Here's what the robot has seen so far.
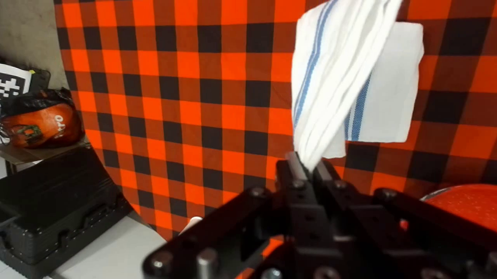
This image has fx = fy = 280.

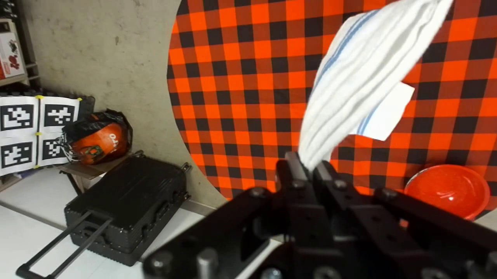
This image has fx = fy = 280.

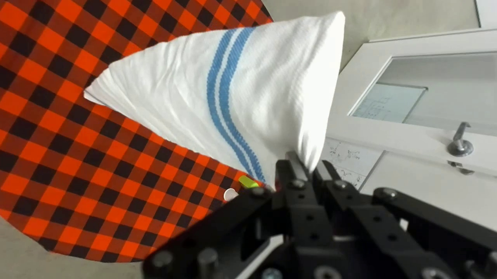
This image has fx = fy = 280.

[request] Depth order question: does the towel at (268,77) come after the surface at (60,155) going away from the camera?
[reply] no
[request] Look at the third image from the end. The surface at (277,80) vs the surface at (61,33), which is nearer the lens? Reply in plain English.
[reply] Should be the surface at (277,80).
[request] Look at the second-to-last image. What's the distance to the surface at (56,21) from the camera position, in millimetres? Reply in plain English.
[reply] That's 1758 millimetres.
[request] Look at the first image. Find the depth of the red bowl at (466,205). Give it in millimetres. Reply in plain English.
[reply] The camera is 365 millimetres from the red bowl at (466,205).
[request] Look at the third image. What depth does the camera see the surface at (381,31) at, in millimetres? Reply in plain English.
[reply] Somewhere near 2416 millimetres.
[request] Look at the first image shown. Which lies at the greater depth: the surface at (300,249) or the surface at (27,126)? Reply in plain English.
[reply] It's the surface at (27,126).
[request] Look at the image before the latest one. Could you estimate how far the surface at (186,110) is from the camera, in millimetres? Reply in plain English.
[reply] 855 millimetres or so.
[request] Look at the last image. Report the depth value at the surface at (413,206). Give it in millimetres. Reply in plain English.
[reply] Estimated at 113 millimetres.
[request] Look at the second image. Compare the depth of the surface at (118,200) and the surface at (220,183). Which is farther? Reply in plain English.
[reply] The surface at (118,200) lies farther out.
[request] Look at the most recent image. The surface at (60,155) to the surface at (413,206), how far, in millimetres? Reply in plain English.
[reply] My estimate is 769 millimetres.
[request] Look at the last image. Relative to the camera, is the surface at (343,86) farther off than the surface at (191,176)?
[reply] yes
